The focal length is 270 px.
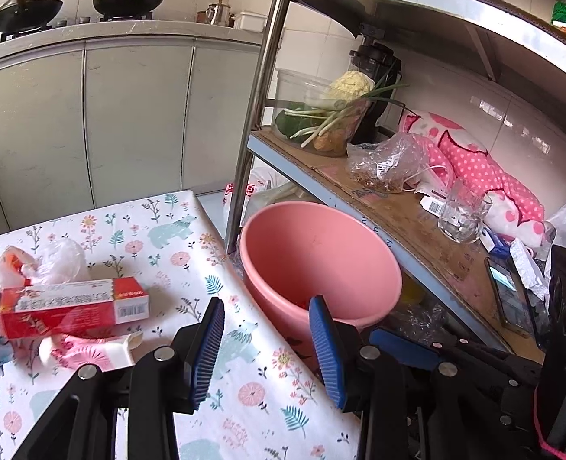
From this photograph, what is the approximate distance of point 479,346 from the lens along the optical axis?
0.450 feet

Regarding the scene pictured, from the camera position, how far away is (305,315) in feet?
0.84

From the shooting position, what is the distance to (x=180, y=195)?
1.174 feet

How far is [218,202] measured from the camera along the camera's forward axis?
1.21 metres

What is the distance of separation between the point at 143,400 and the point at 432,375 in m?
0.09

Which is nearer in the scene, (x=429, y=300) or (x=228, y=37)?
(x=429, y=300)

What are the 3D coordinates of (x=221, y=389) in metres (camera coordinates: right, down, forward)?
(-0.048, 0.130, 0.185)

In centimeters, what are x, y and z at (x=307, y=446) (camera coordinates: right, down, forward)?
(2.2, 16.8, 15.8)

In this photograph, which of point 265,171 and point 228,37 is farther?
point 265,171

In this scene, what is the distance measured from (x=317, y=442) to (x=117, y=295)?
202mm

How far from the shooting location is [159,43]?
66.3 cm

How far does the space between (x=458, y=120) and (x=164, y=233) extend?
72.6 cm

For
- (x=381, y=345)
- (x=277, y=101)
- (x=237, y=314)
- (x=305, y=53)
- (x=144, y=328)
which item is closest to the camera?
(x=381, y=345)

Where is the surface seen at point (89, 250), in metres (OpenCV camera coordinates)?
(-0.224, 0.023, 0.252)

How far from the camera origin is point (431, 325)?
1.875 ft

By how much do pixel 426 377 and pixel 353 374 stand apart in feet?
0.09

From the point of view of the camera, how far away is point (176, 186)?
1.09 metres

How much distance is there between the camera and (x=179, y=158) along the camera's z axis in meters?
1.02

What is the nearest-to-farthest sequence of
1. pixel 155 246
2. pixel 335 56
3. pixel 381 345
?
1. pixel 381 345
2. pixel 155 246
3. pixel 335 56

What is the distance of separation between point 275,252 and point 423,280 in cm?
24.3

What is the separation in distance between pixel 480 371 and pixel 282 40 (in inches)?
48.18

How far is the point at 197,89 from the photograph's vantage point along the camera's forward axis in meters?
0.87

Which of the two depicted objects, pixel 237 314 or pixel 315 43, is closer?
pixel 237 314
